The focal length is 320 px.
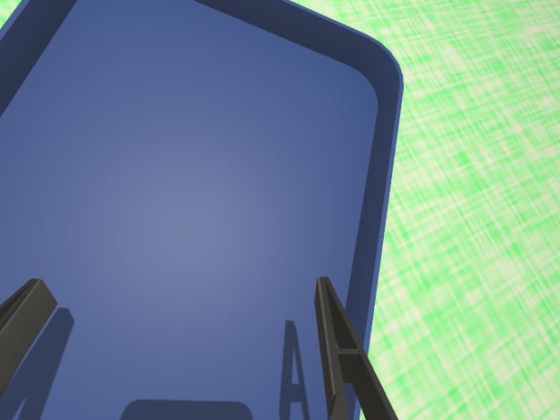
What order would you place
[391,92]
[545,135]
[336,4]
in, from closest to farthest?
[391,92] < [336,4] < [545,135]

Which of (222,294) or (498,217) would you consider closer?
(222,294)

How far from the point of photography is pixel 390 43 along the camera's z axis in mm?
263

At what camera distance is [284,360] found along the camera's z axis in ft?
0.555

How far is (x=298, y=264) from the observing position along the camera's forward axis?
7.32 inches

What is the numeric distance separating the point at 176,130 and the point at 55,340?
121mm

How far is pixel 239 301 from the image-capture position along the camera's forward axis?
17.2 cm

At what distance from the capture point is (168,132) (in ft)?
0.618

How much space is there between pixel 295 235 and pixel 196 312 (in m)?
0.069

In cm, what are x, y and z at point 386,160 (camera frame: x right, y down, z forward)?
(6.4, -3.0, 19.6)

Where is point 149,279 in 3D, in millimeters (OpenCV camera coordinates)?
(-66, 35, 163)

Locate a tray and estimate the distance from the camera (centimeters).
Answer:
[185,203], 17.9 centimeters

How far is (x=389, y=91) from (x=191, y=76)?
132mm

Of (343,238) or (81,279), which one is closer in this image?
(81,279)

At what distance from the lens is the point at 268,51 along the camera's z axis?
224 millimetres

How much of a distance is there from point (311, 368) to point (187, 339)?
66mm

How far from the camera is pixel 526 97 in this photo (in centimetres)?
28.8

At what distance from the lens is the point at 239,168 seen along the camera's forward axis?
0.635ft
